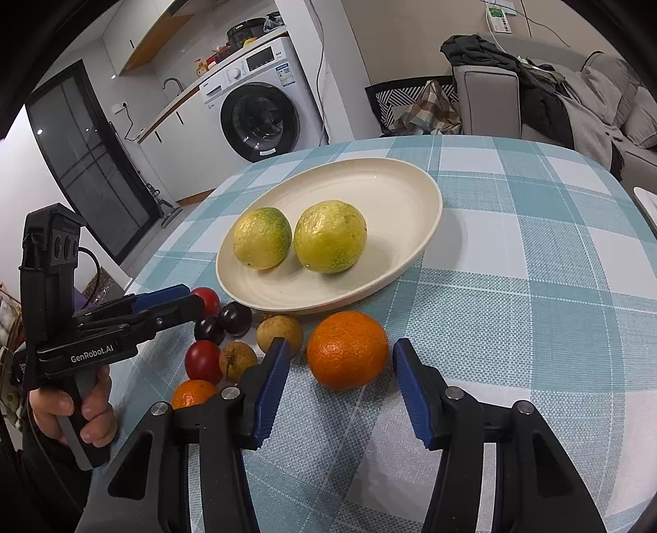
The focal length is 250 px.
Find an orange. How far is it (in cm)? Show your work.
Location: (348, 347)
Edges: (307, 358), (387, 340)
Size in pixels = √((387 - 307)² + (358 - 340)²) = 82 px
True size ≈ 3.7 cm
Depth = focal length × true size / size in pixels = 250 × 3.7 / 82 = 11.3 cm
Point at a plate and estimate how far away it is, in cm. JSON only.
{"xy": [398, 199], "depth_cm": 21.5}
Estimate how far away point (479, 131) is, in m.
0.622
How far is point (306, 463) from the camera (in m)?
0.105
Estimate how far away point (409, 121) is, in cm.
115.1
